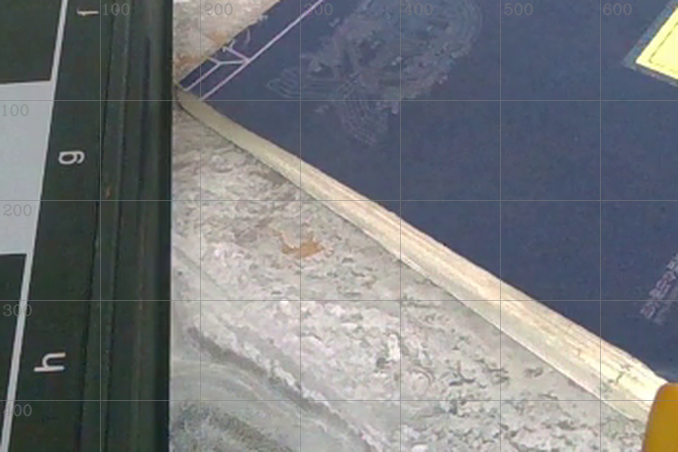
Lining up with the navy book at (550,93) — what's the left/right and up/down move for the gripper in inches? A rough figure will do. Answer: Correction is 3 in to the right and 0 in up.
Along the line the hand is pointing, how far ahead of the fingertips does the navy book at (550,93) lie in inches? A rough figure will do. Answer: 4 in forward.
